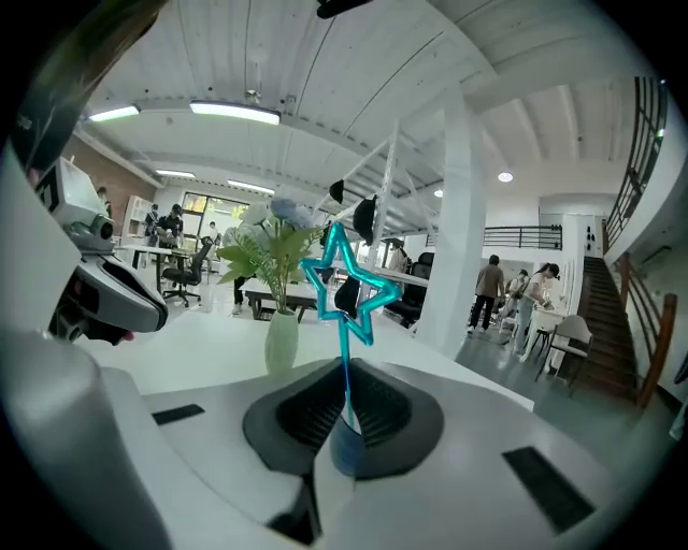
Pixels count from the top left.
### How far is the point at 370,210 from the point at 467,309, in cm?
86.8 centimeters

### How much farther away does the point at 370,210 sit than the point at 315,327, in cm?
23.9 centimeters

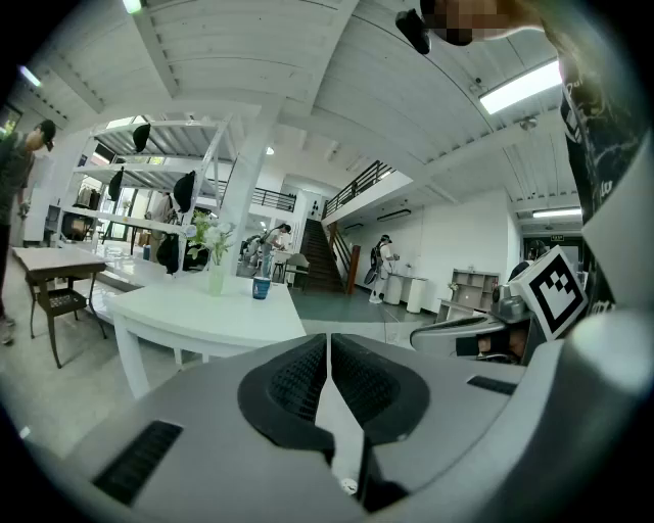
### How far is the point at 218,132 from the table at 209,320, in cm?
130.1 centimeters

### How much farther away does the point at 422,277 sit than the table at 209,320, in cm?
295.0 centimeters

